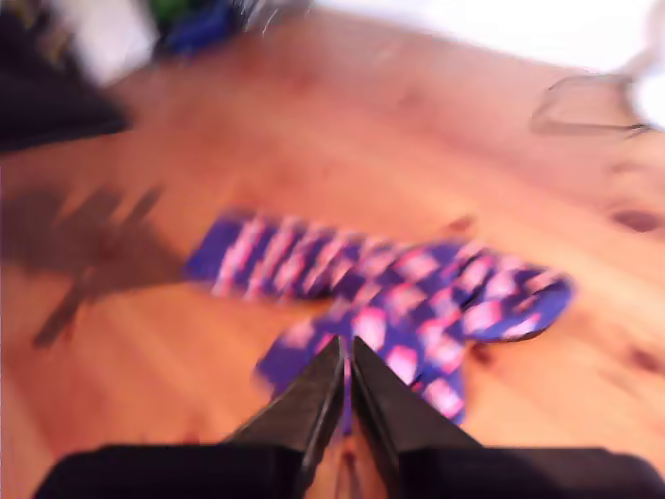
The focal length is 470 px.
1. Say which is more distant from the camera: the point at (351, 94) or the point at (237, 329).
the point at (351, 94)
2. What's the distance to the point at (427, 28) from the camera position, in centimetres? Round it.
about 71cm
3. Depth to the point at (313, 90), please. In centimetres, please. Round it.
about 62cm
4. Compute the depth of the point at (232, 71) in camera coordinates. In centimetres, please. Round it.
about 69cm
